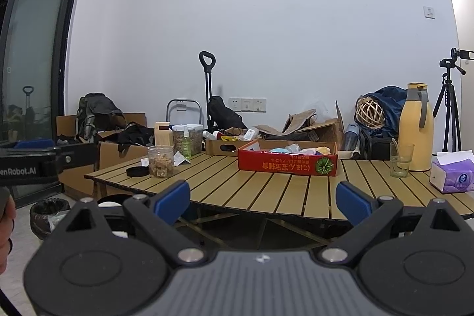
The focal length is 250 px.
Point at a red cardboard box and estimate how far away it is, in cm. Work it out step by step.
Position in the image: (251, 159)
Edges: (238, 155), (337, 159)
Size in pixels = sqrt((337 - 238)**2 + (159 - 155)**2) = 99 px
Physical size ~ 32.0 cm
Depth = focal length * physical size / size in pixels = 250 * 32.0 / 99 = 80.8 cm
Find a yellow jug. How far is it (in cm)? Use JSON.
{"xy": [415, 123], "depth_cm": 72.4}
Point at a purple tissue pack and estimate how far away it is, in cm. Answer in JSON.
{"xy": [460, 176], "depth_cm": 49.4}
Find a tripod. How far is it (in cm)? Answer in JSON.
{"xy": [447, 92], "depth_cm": 107.6}
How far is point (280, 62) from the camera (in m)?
1.553
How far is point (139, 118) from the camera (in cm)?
178.5
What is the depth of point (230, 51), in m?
1.617
